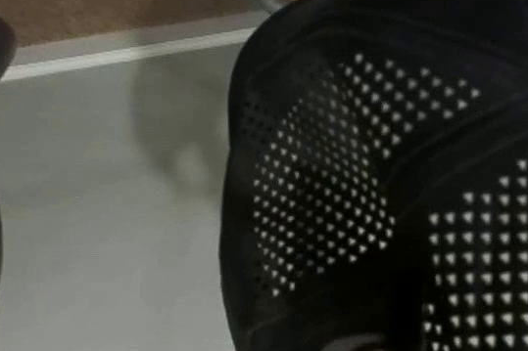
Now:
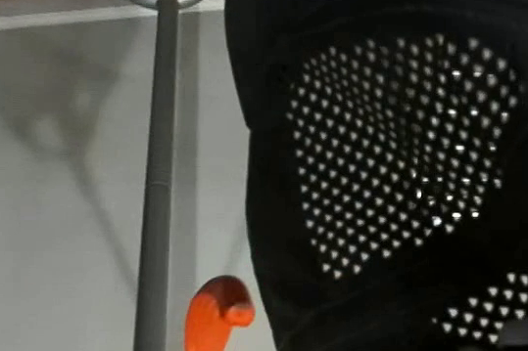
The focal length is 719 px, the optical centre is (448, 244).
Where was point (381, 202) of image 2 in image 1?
moved
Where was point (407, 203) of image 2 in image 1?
moved
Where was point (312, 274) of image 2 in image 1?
moved
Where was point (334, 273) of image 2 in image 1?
moved
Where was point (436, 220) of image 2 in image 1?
moved
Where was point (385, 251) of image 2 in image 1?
moved
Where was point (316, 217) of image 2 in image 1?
moved
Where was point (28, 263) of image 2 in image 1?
[170, 317]
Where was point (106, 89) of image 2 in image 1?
hidden
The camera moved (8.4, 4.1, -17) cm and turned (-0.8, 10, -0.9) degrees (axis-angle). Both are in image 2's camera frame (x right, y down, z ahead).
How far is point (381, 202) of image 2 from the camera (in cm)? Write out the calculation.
Match in image 1: it moved, so can't triangulate
Depth by eye ≈ 17.2 cm
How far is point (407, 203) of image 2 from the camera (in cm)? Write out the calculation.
Match in image 1: it moved, so can't triangulate
Depth by eye ≈ 16.8 cm
